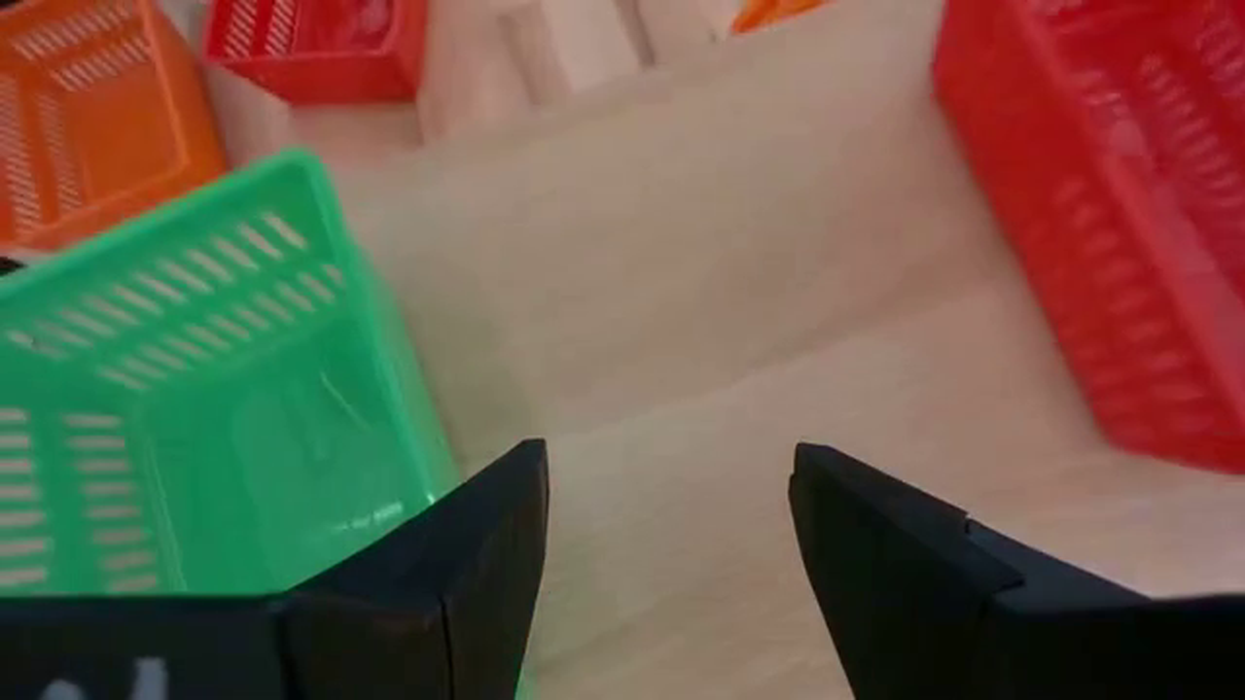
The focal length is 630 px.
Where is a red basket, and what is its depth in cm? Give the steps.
Pixel: (292, 45)
Edge pixels: (205, 52), (423, 52)
Span in pixels = 423 − 205 = 218 px
Real span ≈ 12.5 cm
Distance = focal length × real span ÷ span in pixels = 630 × 12.5 ÷ 218 = 36.1 cm
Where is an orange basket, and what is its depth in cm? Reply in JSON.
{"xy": [109, 144], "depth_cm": 39.0}
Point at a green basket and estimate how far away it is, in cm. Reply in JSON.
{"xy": [222, 438], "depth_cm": 19.5}
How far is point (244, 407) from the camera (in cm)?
19.7
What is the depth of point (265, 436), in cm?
19.4
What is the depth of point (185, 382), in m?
0.20
